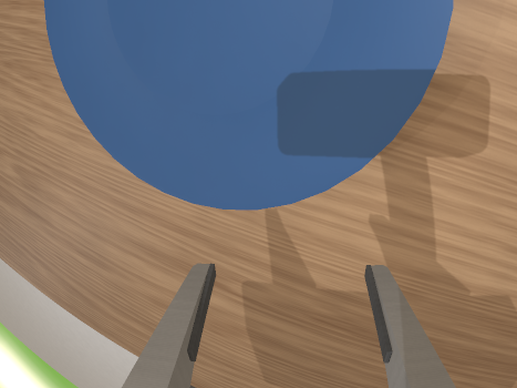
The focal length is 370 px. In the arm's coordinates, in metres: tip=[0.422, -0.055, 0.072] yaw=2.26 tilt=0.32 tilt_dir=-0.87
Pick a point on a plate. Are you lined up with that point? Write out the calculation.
Plate: at (247, 33)
Where the gripper would land: (341, 168)
Offset right in the picture ≈ -0.051 m
Offset up in the picture ≈ 0.059 m
Picture right, in the arm's axes = (cos(yaw), sin(yaw)) = (cos(2.26), sin(2.26)) = (-0.636, 0.772)
Picture up, in the arm's axes = (-sin(yaw), cos(yaw)) = (-0.772, -0.636)
Move = offset right · picture right + offset up · picture up = -0.051 · (-0.636, 0.772) + 0.059 · (-0.772, -0.636) = (-0.013, -0.077) m
Target = tip + move = (0.422, -0.055) + (-0.013, -0.077) = (0.409, -0.132) m
Length of the move = √((-0.013)² + (-0.077)²) = 0.078 m
Lined up (within 0.02 m)? 0.078 ≥ 0.02, so no
